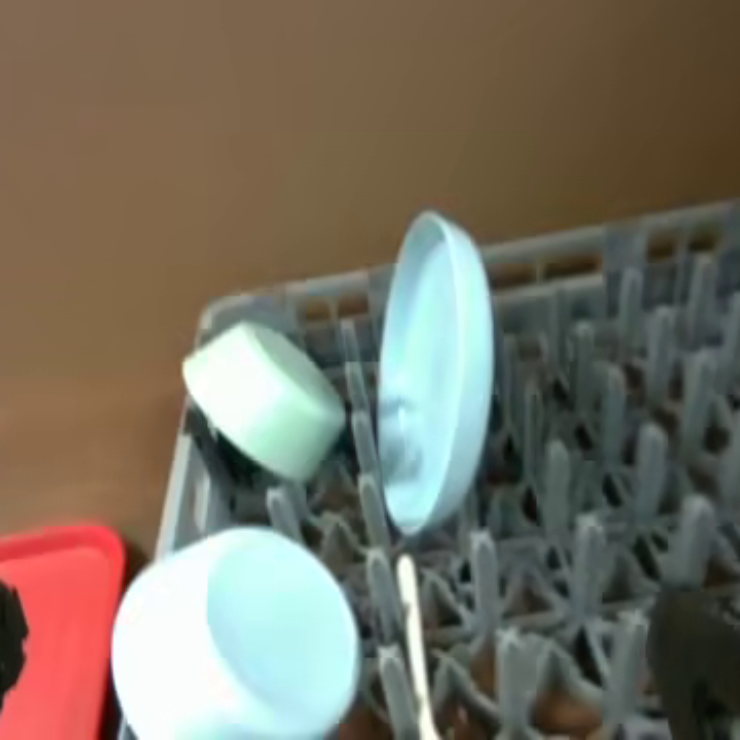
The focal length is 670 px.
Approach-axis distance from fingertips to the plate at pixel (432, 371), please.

32.7cm.

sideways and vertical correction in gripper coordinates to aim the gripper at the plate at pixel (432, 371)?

6.4cm to the right / 11.2cm down.

